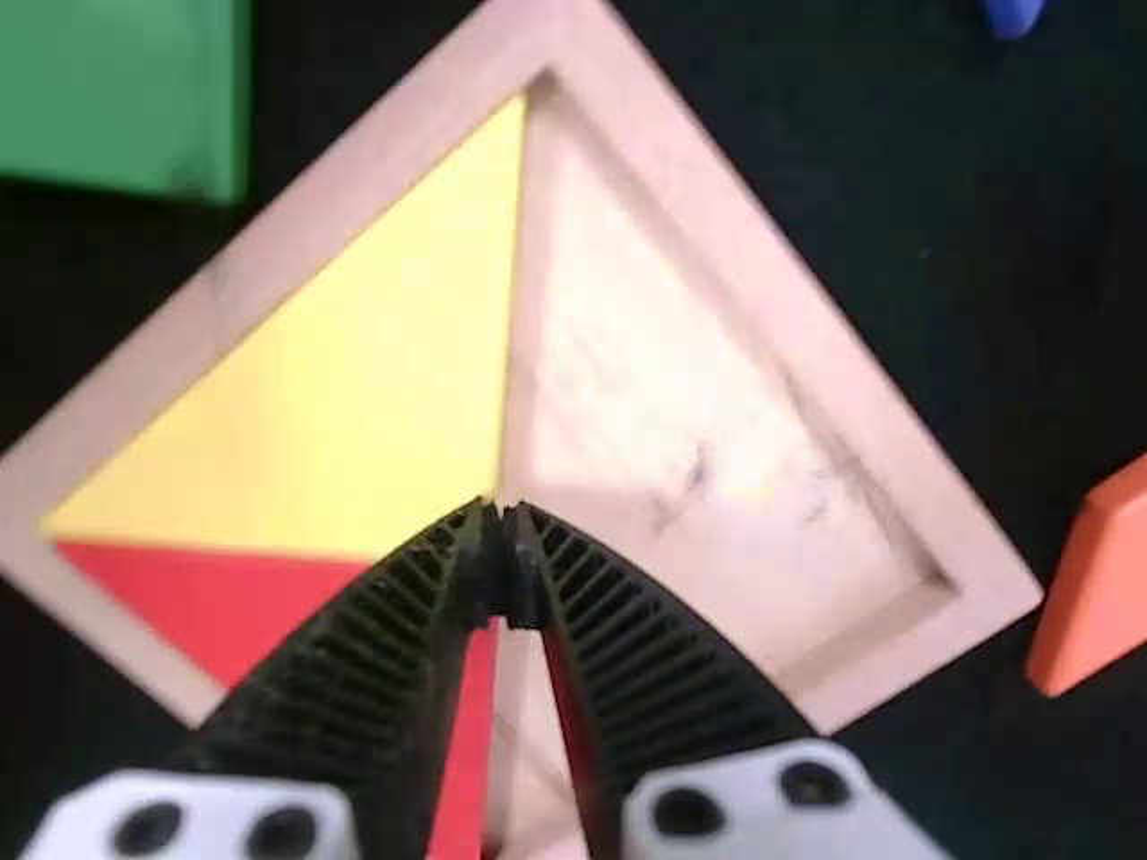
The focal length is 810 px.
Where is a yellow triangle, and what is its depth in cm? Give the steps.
Position in the image: (348, 421)
Opposite edges: (278, 308), (454, 504)
Size in pixels = √((454 - 278)² + (504 - 308)²) = 263 px
True size ≈ 3.8 cm
Depth = focal length · true size / size in pixels = 810 · 3.8 / 263 = 11.7 cm
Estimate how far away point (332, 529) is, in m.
0.124
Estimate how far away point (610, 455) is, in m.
0.125
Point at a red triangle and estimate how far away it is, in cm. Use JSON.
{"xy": [224, 608], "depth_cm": 12.6}
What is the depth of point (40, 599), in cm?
12.6
